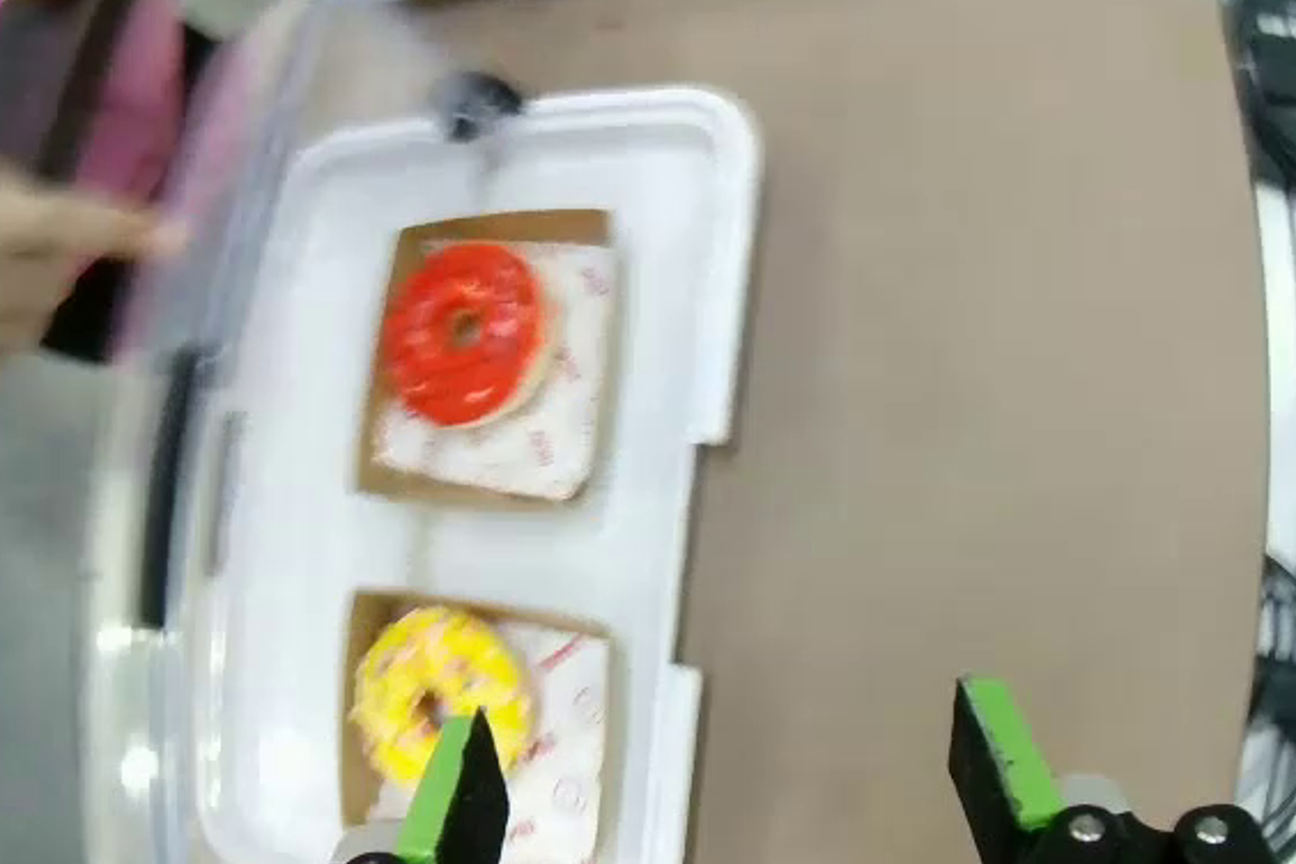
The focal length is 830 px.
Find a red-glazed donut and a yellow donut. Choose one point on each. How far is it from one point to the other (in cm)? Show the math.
Red-glazed donut: at (463, 327), depth ≈ 40.0 cm
Yellow donut: at (437, 665), depth ≈ 36.5 cm
Gap across the image ≈ 16.1 cm
Depth gap = 40.0 − 36.5 = 3.5 cm
Straight-line distance = √(gap across the image² + depth gap²) = √(16.1² + 3.5²) = 16.5 cm
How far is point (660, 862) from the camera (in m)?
0.34
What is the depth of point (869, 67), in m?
0.40
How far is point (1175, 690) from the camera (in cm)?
32.0
